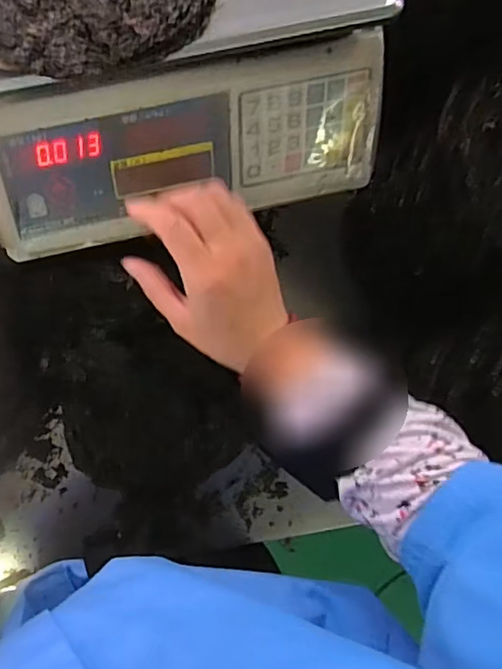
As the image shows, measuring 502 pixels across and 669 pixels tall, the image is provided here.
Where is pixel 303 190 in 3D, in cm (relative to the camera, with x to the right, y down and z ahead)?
(3.9, -12.5, 51.5)

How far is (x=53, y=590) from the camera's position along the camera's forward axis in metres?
0.46

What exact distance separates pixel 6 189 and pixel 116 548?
43.2 centimetres

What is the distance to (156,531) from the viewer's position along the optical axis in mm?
646

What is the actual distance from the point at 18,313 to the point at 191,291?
0.32 m

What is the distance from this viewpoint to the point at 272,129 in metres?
0.47

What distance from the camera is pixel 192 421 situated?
2.077 ft

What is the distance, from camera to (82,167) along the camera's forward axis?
43.1 cm

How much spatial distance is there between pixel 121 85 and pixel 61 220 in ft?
0.37

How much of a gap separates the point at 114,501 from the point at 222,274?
39.7cm

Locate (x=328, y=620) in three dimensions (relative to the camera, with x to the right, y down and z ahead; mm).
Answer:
(54, 218, 428)

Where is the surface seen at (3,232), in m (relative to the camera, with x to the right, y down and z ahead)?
(-0.204, -0.083, 0.430)

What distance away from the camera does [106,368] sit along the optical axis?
614 mm

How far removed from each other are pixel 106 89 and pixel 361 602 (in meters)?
0.43

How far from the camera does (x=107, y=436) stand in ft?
2.05

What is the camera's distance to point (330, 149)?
0.51 m

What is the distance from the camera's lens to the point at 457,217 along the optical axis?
1.873 ft

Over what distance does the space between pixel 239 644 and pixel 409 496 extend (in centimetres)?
14.0
